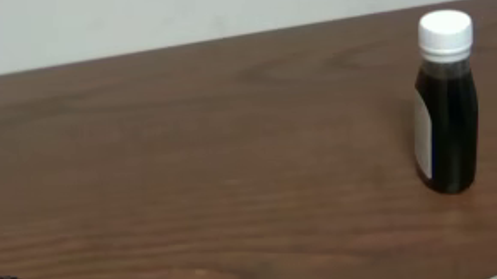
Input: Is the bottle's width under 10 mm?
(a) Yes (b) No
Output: b
